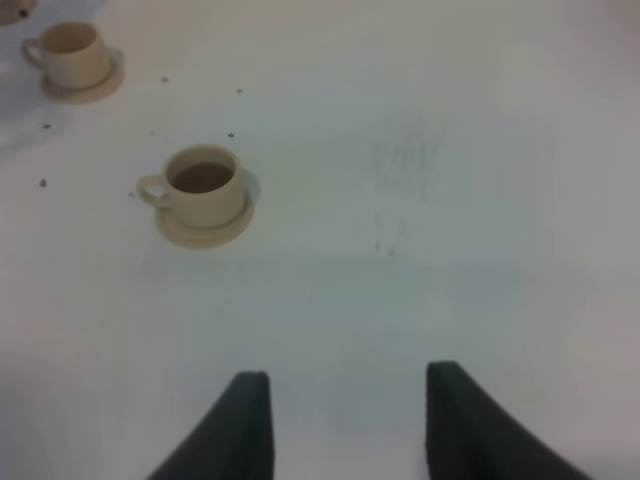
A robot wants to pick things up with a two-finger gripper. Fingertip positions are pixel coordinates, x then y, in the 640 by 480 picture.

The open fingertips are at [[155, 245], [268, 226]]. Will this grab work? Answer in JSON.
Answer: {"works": false, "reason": "slips"}

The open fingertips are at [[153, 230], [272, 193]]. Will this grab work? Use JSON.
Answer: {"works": true}

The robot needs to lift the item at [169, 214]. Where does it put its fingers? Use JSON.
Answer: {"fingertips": [[144, 196], [266, 195]]}

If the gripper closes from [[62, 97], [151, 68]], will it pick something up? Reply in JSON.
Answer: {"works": false, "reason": "misses"}

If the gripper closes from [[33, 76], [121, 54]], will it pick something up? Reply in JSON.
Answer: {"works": true}

